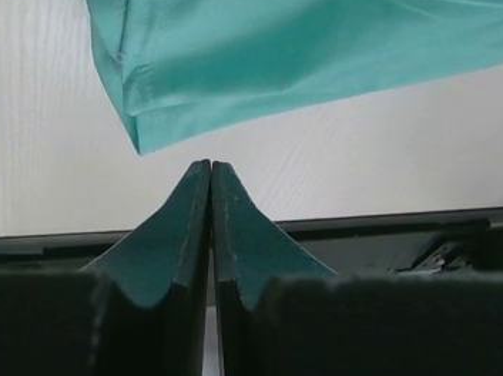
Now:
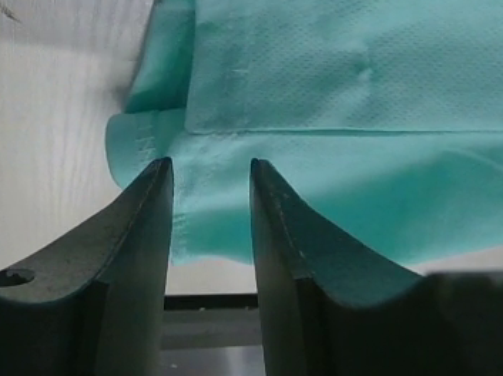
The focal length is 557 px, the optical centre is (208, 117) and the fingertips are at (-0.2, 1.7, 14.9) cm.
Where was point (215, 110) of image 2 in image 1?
out of view
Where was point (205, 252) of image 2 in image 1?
[166, 94]
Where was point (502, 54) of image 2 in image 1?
out of view
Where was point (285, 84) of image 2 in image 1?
out of view
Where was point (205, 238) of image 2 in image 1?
[168, 79]
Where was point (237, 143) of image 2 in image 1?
out of view
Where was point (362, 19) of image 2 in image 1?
out of view
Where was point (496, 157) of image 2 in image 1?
out of view
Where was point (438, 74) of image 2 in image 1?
out of view
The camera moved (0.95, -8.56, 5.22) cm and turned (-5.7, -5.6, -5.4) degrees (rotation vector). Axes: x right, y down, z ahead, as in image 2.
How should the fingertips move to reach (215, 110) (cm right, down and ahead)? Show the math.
Match in image 1: out of view, so can't triangulate
Depth ≈ 15.6 cm
Right of the camera = (x - centre x) × depth / focal length = (215 - 208) × 15.6 / 557 = 0.2 cm
Down from the camera = (y - centre y) × depth / focal length = (110 - 117) × 15.6 / 557 = -0.2 cm
Offset = (right, down, depth) - fingertips = (0.2, -0.2, 15.6) - (-0.2, 1.7, 14.9) = (0.4, -1.9, 0.7) cm
Is that point where the fingertips would close? no
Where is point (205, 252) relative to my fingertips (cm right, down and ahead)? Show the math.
Match in image 1: (166, 94)
Lens distortion: small
Corrected for the turn = (166, 94) rotated by (5.7, 5.6, 5.4) degrees = (225, 37)
Shift in y = 37 - 252 = -215 px
Pixels from centre = 37 - 117 = -80 px
Depth = (focal length × move down - pixels from centre × move ahead) / shift = (557 × (-8.56) - (-80) × 5.22) / (-215) = (-4767.92 - (-417.6)) / (-215) = -4350.32 / (-215) = 20.2 cm
Right of the camera = (x - centre x) × depth / focal length = (205 - 208) × 20.2 / 557 = -0.1 cm
Down from the camera = (y - centre y) × depth / focal length = (252 - 117) × 20.2 / 557 = 4.9 cm
Offset = (right, down, depth) - fingertips = (-0.1, 4.9, 20.2) - (-0.2, 1.7, 14.9) = (0.1, 3.2, 5.3) cm
Is that point where the fingertips would close? no
